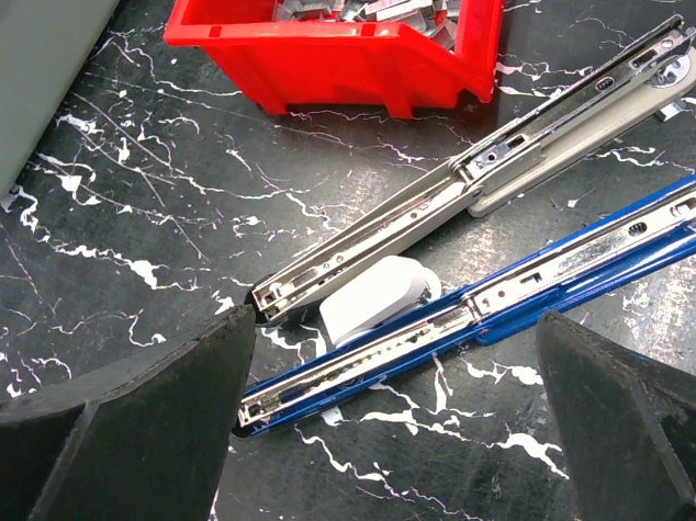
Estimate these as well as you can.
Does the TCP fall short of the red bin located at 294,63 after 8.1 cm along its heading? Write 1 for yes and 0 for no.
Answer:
1
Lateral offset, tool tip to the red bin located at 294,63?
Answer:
Left by 5.8 cm.
